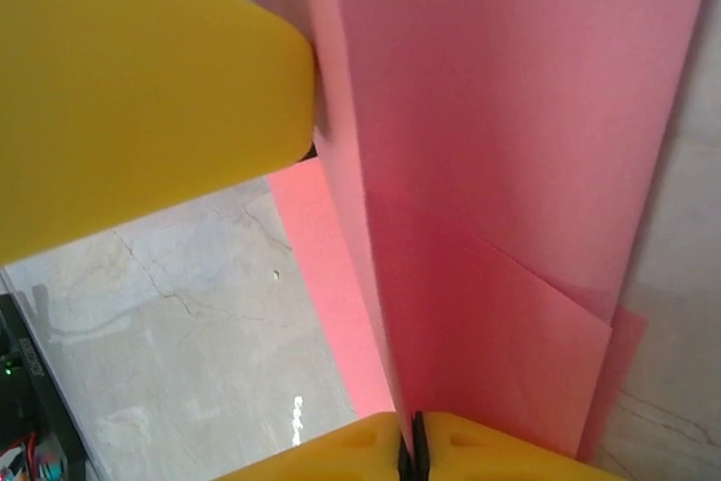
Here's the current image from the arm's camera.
end effector tip to the pink paper at pixel (x=501, y=56) distance = 0.06 m
